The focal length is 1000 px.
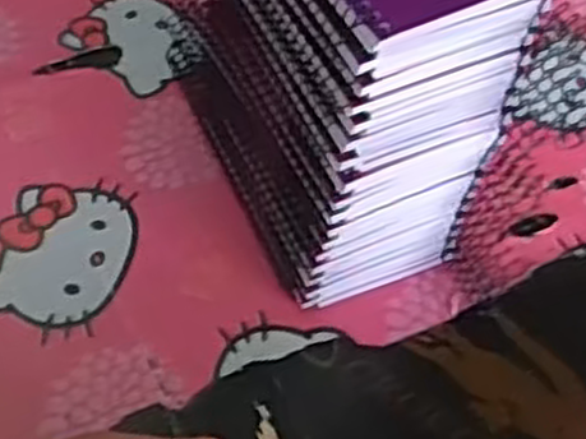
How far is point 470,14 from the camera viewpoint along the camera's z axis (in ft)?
1.243

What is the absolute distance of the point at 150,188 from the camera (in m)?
0.546

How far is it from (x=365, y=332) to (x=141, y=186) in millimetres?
144

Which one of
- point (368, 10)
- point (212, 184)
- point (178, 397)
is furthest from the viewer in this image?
point (212, 184)

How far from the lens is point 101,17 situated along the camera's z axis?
61.1 cm

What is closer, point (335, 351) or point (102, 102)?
point (335, 351)

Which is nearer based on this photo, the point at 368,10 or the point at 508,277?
the point at 368,10

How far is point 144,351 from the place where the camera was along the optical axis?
49.2cm

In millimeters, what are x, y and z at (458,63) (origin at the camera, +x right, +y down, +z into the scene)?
(65, -62, 392)

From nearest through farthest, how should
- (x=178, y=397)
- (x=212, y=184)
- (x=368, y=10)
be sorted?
(x=368, y=10) < (x=178, y=397) < (x=212, y=184)

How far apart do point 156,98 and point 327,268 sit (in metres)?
0.165

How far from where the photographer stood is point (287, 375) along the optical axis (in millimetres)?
497

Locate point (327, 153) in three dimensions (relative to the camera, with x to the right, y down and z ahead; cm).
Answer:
(1.4, -2.8, 42.0)

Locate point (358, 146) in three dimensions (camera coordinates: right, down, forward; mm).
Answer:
(27, -30, 410)

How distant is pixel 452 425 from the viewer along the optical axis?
1.604 feet

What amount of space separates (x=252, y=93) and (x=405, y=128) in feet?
0.309

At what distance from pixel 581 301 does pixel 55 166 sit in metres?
0.291

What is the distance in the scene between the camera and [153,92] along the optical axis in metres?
0.582

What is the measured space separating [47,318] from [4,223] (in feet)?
0.199

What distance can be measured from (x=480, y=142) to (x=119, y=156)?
20.7 centimetres

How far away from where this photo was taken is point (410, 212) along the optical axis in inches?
18.80

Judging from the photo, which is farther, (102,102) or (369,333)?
(102,102)

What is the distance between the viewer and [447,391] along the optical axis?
503 mm
